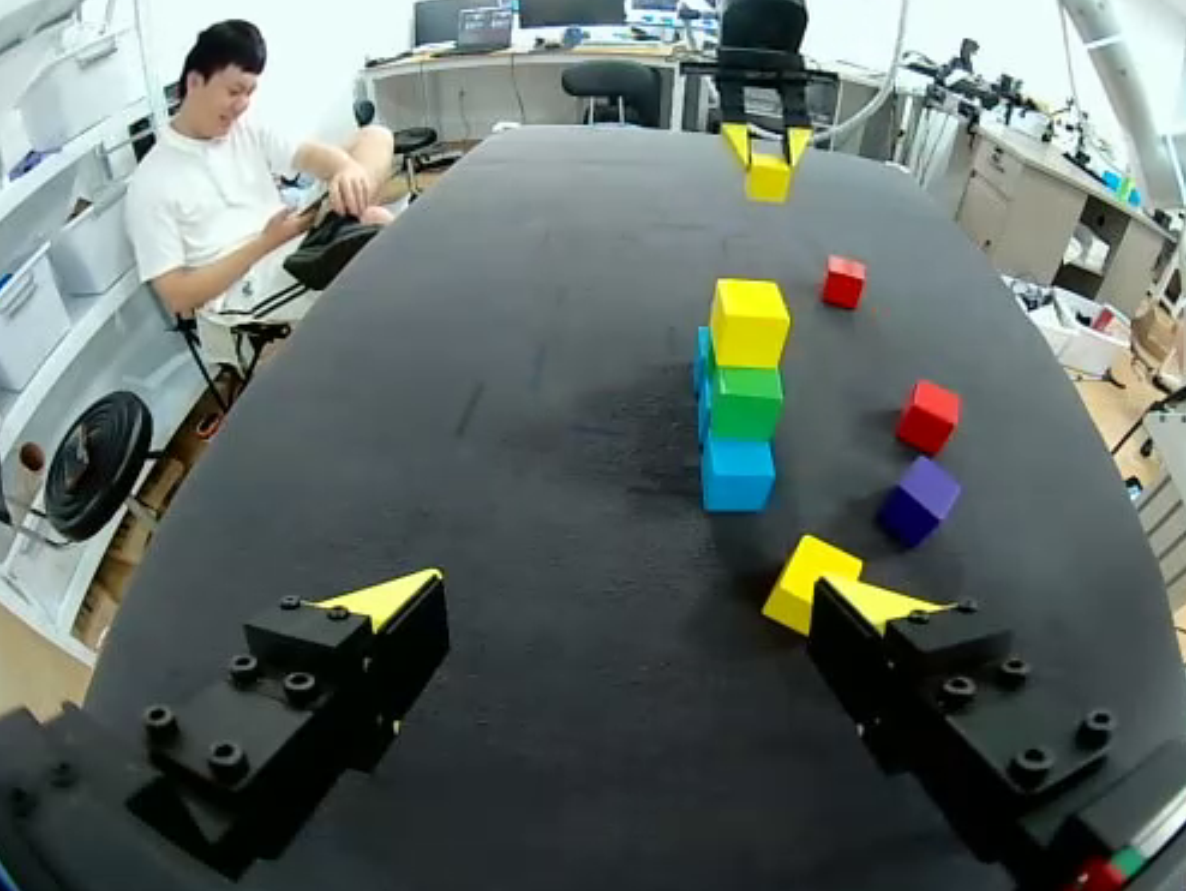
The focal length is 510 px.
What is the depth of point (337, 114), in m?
2.031
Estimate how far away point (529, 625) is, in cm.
20.2
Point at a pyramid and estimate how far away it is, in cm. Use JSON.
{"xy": [740, 395], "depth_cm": 22.4}
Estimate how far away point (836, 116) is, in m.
2.293
